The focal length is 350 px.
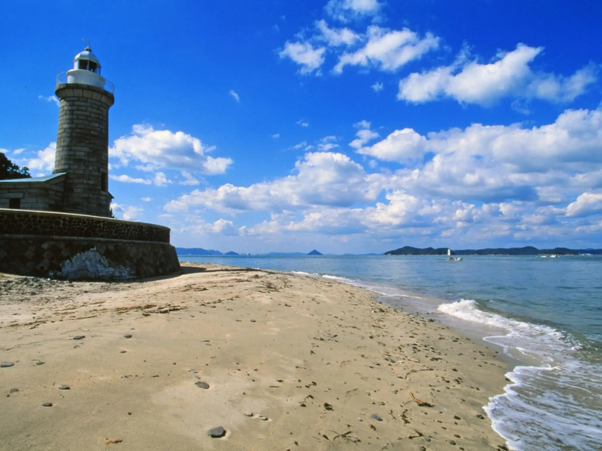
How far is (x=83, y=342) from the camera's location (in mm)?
5105

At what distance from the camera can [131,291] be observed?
495 inches

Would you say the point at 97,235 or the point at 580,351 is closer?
the point at 580,351

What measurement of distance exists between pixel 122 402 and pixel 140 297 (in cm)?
735

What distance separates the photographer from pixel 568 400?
6027mm

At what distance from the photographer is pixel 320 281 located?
2593cm

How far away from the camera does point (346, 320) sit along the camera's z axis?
10.8 meters

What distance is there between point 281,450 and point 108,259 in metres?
15.6

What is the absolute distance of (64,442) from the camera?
2852 mm

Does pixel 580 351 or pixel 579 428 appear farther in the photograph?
pixel 580 351

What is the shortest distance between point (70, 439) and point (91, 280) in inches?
551

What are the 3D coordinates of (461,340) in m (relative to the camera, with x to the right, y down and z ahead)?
(4.73, 3.39, 10.19)

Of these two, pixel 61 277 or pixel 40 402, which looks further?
pixel 61 277

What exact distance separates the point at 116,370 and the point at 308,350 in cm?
357

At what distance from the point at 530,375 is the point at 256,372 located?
6089 mm

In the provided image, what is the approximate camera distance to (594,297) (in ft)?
69.8

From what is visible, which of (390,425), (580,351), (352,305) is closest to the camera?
(390,425)

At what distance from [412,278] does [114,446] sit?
3852cm

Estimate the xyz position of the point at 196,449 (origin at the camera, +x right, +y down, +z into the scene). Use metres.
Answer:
(-0.93, 2.00, 3.13)

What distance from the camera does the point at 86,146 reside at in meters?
22.6

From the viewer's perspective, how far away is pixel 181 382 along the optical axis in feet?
14.4

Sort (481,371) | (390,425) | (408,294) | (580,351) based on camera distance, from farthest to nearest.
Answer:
1. (408,294)
2. (580,351)
3. (481,371)
4. (390,425)

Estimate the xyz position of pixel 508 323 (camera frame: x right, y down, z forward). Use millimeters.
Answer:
(8016, 3812, 13360)
